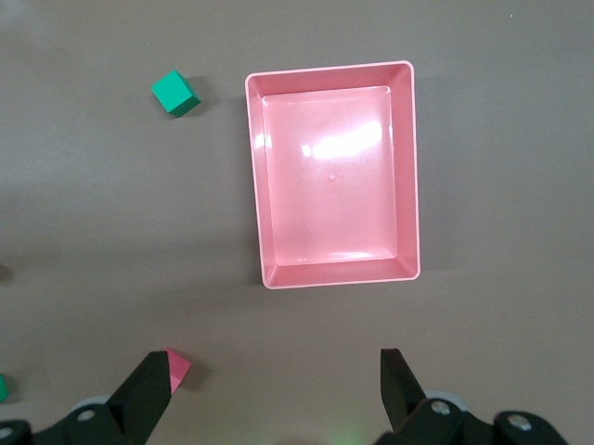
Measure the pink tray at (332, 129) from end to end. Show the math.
Real size ~ 31.9 cm
Endpoints: (328, 68), (344, 283)
Apparent size = sqrt((344 - 328)**2 + (283 - 68)**2) = 216 px
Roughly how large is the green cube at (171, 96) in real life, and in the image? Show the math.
Real size ~ 5.4 cm
Endpoints: (161, 104), (189, 84)
Apparent size = sqrt((189 - 161)**2 + (104 - 84)**2) = 34 px
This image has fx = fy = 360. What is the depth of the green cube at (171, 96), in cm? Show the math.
Distance = focal length * real size / apparent size = 360 * 5.4 / 34 = 57.2 cm
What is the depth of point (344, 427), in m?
0.689
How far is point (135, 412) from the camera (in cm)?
11.9
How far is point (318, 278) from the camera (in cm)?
57.1
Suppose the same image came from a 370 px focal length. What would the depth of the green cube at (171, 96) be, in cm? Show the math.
Distance = focal length * real size / apparent size = 370 * 5.4 / 34 = 58.8 cm
